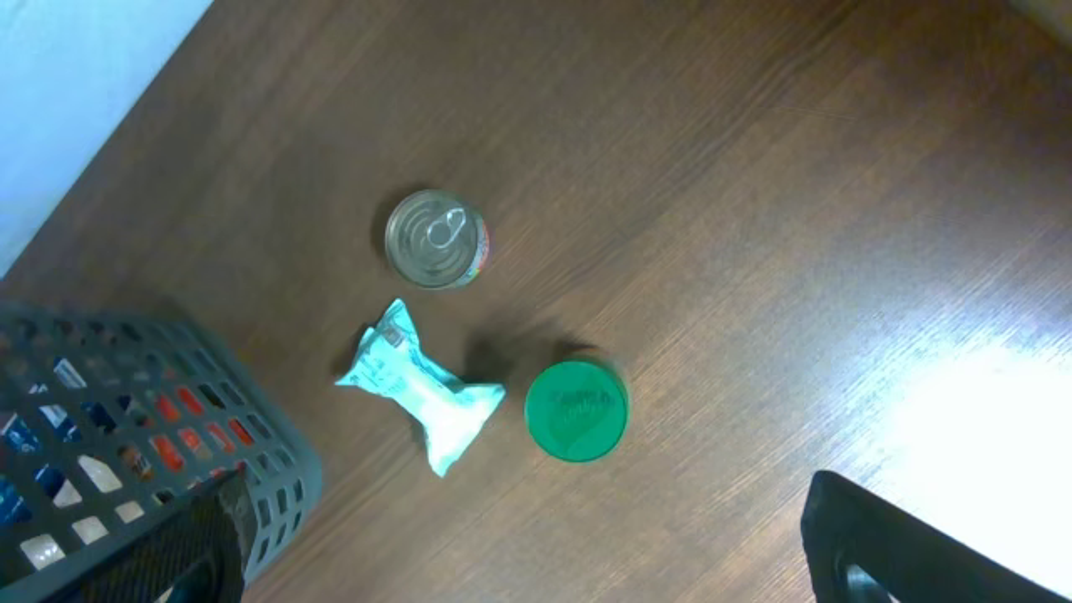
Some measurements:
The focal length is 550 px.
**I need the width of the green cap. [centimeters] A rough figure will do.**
Probably around 6 cm.

